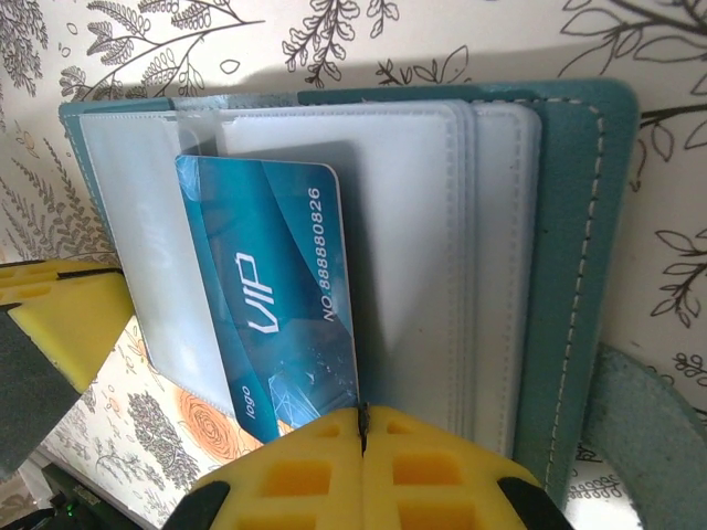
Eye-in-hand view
The range from the camera to the spot at (438,36) is seventy millimetres.
The vector from the spot at (439,370) to the spot at (508,392) has a length of thirteen millimetres.
The segment joining the spot at (438,36) and the spot at (271,175) has a length of thirty-eight millimetres.
The estimated depth of the spot at (508,392) from the camera is seventy-eight millimetres.
The distance from the camera to the spot at (402,301) is eighty-two millimetres.
Measured from the camera, the spot at (439,370) is eighty-four millimetres away.
In camera coordinates, the spot at (271,175) has a depth of eighty-three millimetres.
